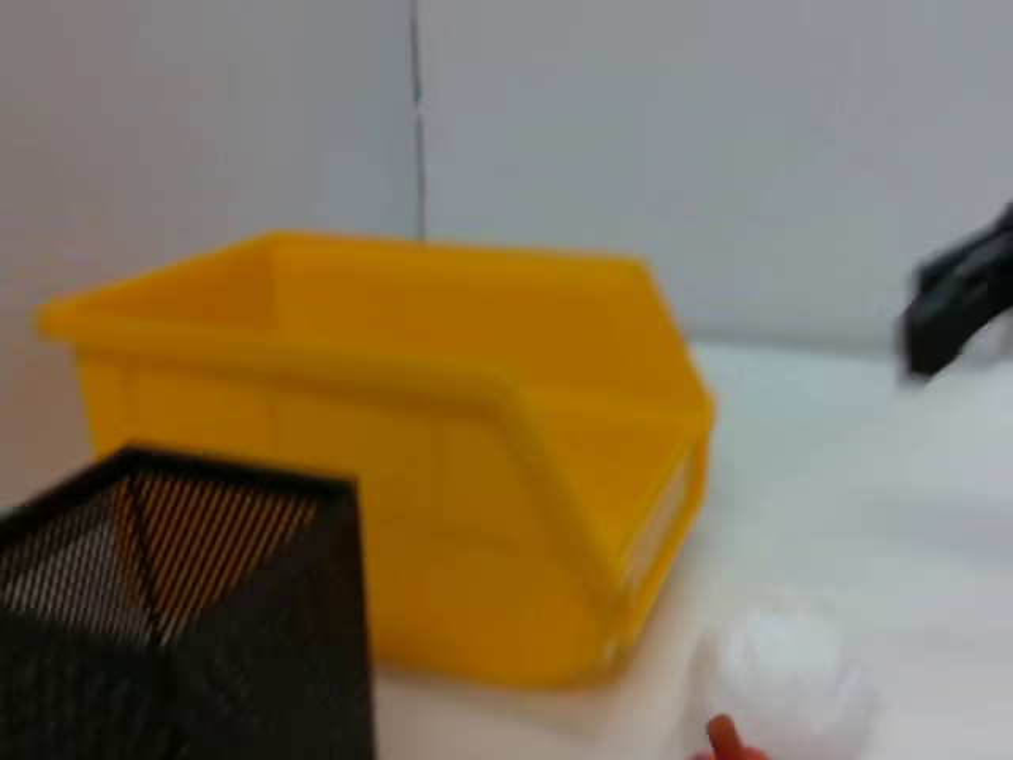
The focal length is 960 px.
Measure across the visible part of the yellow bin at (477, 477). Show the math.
Physical size ≈ 23.8 cm
Edge pixels: (92, 434), (703, 483)
Size in pixels = √((703 − 92)² + (483 − 434)²) = 613 px
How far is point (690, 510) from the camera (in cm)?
38.3
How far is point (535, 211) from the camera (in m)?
0.706
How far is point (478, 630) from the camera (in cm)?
32.5
